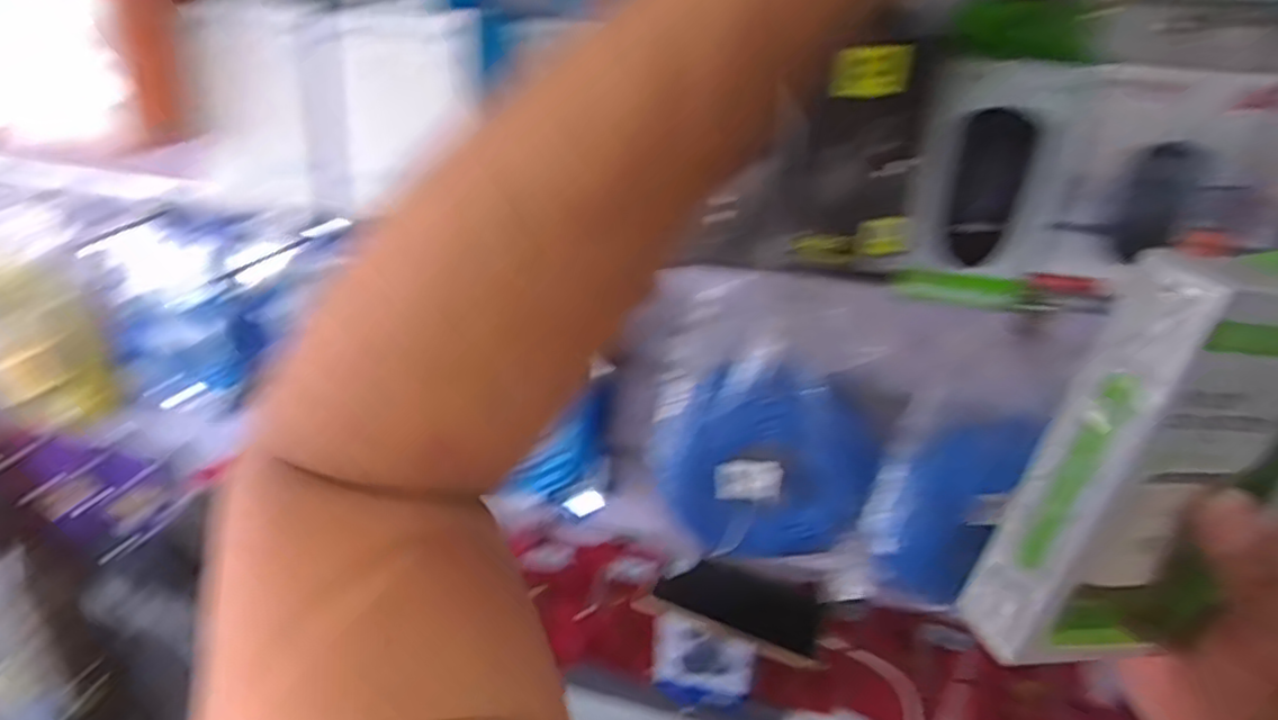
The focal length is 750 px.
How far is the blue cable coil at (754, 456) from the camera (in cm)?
60.9
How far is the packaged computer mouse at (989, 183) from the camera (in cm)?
46.7
